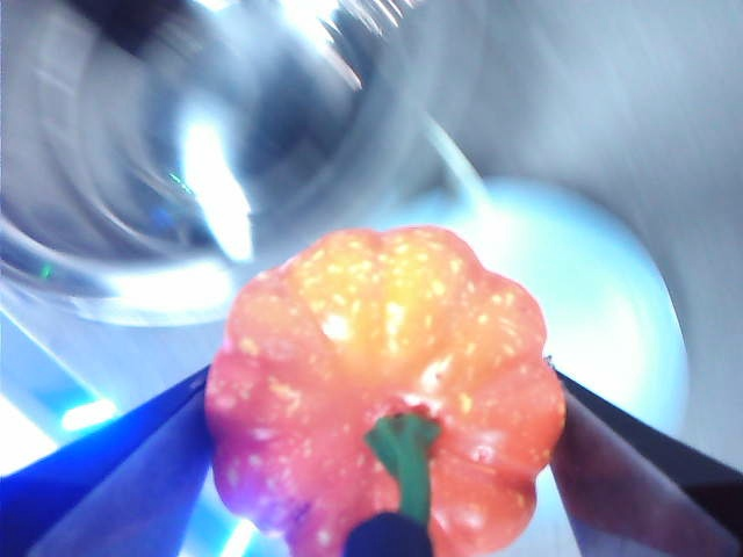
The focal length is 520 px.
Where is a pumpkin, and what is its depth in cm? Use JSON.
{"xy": [390, 384], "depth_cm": 9.9}
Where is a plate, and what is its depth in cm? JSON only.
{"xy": [581, 291], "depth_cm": 32.2}
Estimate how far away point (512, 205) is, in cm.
30.8
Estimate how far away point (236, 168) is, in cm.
32.6
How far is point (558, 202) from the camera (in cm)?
32.6
